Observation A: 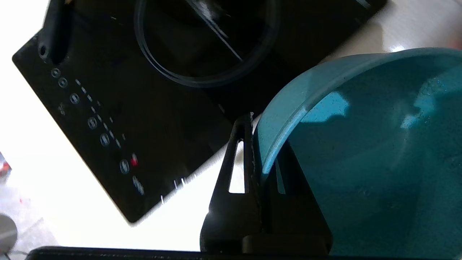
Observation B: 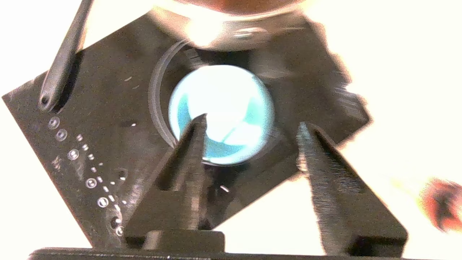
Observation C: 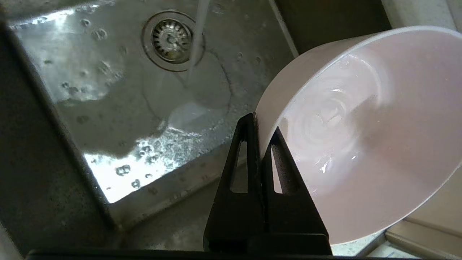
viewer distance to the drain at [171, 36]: 45.5 cm
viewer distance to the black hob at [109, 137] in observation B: 34.7 cm
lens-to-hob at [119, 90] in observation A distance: 35.5 cm
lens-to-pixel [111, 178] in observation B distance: 34.0 cm
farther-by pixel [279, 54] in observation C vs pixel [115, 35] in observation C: 10.2 cm
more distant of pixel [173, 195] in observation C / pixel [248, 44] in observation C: Pixel [248, 44] in observation C
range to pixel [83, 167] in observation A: 36.1 cm
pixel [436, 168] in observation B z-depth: 35.4 cm
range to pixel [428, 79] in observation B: 37.0 cm
